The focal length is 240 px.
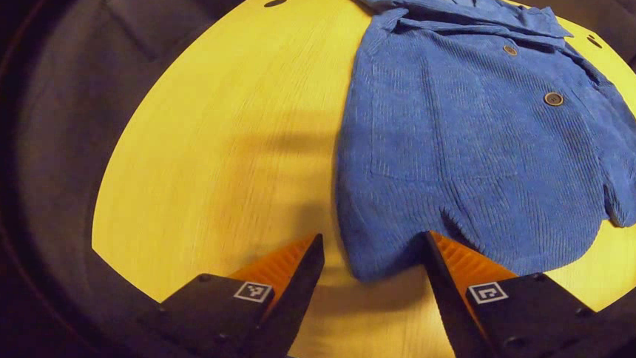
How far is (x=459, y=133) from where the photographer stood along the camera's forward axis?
160 mm

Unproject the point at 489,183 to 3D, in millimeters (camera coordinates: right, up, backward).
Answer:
(120, -7, -136)

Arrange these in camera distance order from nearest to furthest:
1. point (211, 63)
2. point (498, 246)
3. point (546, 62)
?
point (498, 246) → point (546, 62) → point (211, 63)

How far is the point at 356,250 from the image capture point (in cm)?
14.2

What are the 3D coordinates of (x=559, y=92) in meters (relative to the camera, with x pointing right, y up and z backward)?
(0.247, 0.100, -0.133)

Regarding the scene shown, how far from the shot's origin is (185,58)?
1.198 feet

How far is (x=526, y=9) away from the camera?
20.3 centimetres

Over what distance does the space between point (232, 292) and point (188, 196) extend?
160 mm

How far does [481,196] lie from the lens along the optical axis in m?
0.133

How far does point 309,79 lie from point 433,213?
195mm

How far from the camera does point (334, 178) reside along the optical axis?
17.7cm

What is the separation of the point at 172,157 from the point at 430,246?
26.8 cm

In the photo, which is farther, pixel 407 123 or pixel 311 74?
pixel 311 74

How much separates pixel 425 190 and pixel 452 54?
191mm

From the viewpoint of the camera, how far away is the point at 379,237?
141mm

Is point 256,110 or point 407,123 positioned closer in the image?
point 407,123

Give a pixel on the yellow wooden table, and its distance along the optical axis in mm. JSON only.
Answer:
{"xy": [226, 136], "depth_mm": 226}

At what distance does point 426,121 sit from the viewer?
0.173 m

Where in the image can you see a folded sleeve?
(628, 182)

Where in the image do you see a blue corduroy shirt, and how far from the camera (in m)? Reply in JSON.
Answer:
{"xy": [469, 136], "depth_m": 0.157}
